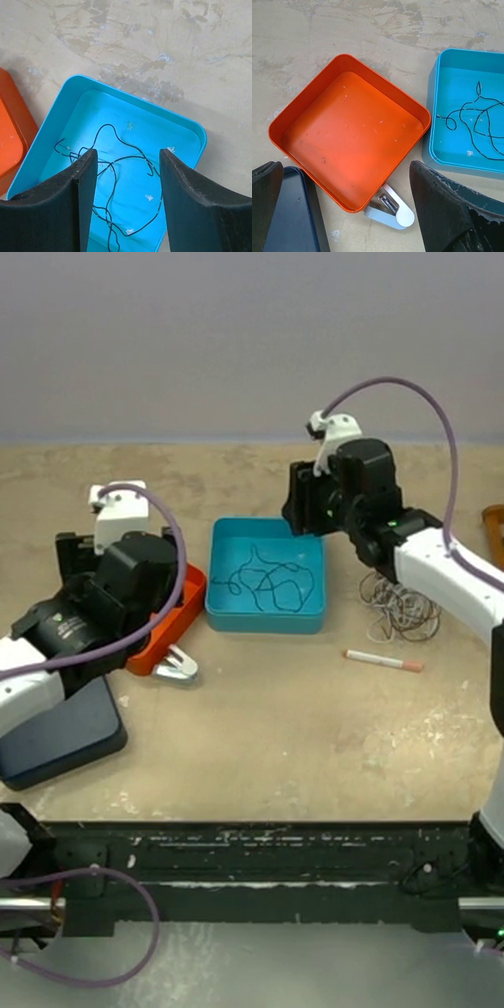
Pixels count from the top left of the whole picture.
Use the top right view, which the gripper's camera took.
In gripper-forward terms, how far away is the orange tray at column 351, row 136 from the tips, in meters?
0.165
